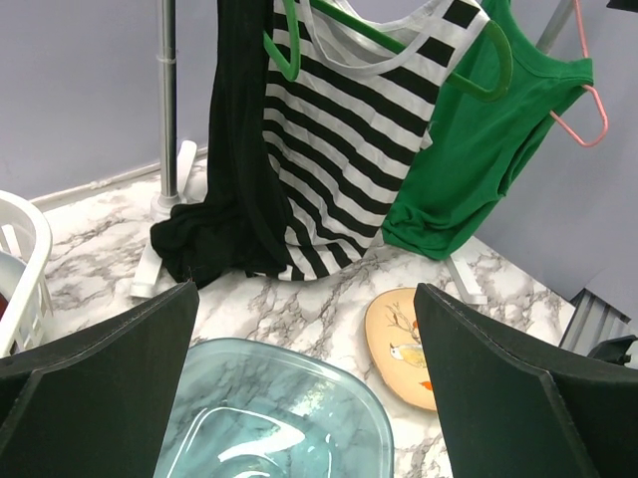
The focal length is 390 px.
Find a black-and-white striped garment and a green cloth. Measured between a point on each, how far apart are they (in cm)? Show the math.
Black-and-white striped garment: pixel (346, 126), depth ≈ 53.0 cm
Green cloth: pixel (485, 141), depth ≈ 54.8 cm
Gap in the image plane ≈ 19.9 cm
Depth gap = 54.8 - 53.0 = 1.8 cm
Straight-line distance = sqrt(gap in the image plane^2 + depth gap^2) = sqrt(19.9^2 + 1.8^2) = 20.0 cm
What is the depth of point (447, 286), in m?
0.689
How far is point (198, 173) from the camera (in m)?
0.738
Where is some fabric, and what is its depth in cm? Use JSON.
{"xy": [235, 228], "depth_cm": 53.9}
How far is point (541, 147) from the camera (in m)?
0.719
